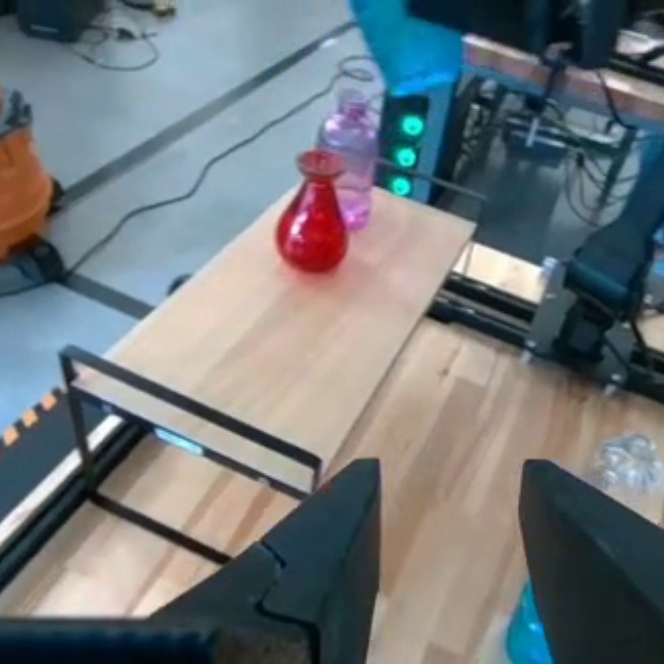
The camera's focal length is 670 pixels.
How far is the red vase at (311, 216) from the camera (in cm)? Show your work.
Actual size ≈ 10.7 cm
Opposite edges: (311, 150), (311, 271)
Apparent size = 271 - 150 = 121 px
Distance from the camera = focal length · actual size / apparent size = 670 · 10.7 / 121 = 59.2 cm
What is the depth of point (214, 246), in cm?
227.0
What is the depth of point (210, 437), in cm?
46.6
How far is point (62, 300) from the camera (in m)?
1.942
